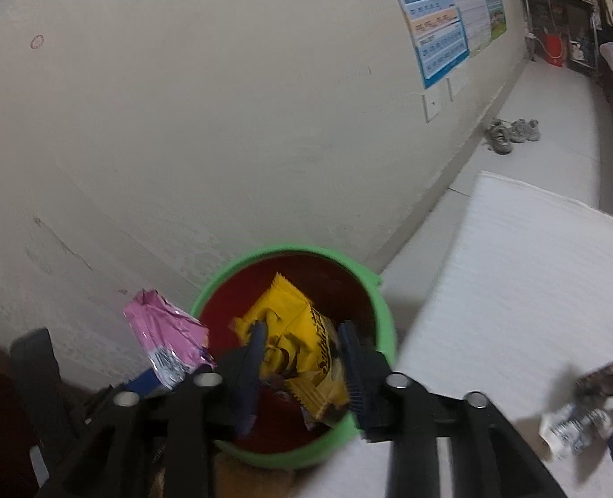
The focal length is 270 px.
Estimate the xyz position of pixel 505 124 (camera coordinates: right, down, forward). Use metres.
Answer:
(0.849, -0.542, 0.846)

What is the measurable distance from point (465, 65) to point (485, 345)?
37.52 inches

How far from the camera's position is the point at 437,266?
73.0 centimetres

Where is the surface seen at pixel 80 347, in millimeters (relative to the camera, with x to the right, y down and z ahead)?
(-382, 162, 320)

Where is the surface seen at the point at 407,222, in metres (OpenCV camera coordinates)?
(0.301, -0.082, 0.779)

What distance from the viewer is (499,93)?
0.939m

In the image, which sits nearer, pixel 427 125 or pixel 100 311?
pixel 100 311

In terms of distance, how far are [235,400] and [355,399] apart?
0.036m

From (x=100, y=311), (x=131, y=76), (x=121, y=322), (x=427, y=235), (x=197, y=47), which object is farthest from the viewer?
(x=427, y=235)

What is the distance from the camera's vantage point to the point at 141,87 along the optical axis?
0.251m

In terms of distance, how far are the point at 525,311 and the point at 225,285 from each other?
344 millimetres

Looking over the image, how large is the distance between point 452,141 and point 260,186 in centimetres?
72.5

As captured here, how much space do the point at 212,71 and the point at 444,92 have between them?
68.3 cm

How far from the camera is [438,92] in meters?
0.626

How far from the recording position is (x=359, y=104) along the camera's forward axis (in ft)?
1.580

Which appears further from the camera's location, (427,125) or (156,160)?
(427,125)

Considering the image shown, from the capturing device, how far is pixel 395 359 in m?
0.226

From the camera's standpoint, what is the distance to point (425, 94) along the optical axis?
595 millimetres

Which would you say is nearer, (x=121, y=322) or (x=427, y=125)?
(x=121, y=322)

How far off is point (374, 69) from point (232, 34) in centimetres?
31.0

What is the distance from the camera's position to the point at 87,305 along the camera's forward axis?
312 millimetres

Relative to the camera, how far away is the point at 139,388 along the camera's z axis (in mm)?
182

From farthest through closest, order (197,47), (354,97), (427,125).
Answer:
(427,125) > (354,97) > (197,47)
